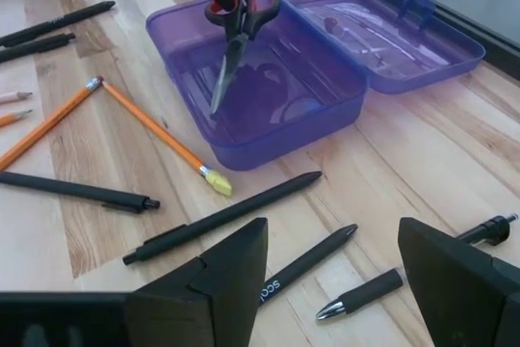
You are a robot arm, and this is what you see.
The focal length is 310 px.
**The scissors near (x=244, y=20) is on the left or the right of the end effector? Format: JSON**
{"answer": "left"}

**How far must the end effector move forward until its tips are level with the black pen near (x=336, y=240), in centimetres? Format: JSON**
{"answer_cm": 8.0}

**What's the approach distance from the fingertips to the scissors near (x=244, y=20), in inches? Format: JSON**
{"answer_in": 9.0}

